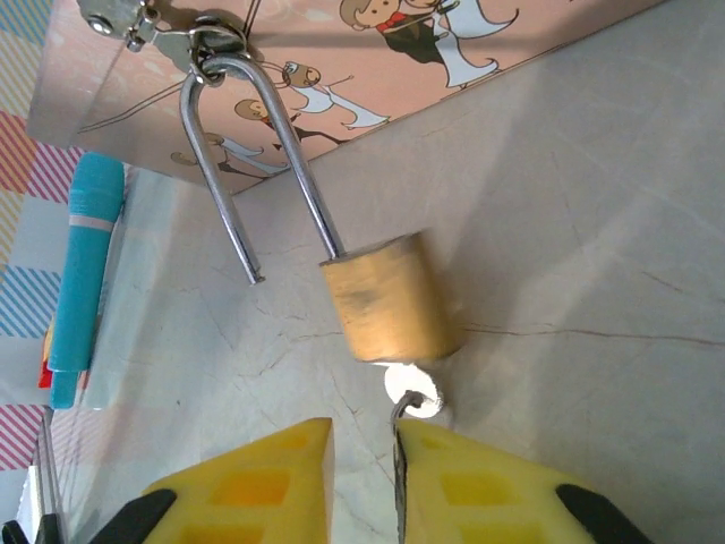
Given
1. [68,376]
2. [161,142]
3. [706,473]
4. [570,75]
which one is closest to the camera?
[706,473]

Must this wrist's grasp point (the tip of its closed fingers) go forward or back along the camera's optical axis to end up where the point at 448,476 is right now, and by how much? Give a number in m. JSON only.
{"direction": "back", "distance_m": 0.024}

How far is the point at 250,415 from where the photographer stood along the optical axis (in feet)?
0.550

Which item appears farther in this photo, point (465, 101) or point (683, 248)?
point (465, 101)

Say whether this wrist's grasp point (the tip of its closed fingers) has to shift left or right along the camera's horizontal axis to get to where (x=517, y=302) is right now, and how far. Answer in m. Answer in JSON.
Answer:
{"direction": "right", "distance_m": 0.032}

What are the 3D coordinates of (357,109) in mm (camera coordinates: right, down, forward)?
(0, -48, 129)

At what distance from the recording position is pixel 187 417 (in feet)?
0.699

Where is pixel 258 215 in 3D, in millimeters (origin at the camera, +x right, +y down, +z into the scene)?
(-43, -25, 195)

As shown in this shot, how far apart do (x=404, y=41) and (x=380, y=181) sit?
43mm

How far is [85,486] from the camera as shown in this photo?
0.340m

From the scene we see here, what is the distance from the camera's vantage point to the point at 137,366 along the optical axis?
0.292 metres

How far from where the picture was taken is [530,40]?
95 mm

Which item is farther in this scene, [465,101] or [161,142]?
[161,142]

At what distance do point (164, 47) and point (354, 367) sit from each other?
9.4cm

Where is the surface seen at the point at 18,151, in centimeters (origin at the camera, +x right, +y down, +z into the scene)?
(-40.1, -14.5, 52.2)

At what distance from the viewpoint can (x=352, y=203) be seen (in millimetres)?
144

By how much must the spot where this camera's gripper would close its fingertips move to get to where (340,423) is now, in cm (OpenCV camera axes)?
(-0.6, 0.8, 3.5)

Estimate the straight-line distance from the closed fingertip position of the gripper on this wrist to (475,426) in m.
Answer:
0.024

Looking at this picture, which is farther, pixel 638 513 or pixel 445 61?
pixel 445 61

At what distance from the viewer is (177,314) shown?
252 millimetres

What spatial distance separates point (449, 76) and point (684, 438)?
0.090m

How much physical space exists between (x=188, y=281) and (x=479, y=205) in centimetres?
18.9

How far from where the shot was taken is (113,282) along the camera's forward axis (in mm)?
395

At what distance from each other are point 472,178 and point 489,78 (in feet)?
0.084

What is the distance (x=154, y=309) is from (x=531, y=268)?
258mm

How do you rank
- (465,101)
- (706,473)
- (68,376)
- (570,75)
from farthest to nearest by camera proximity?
1. (68,376)
2. (465,101)
3. (570,75)
4. (706,473)

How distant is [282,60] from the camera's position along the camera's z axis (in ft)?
0.361
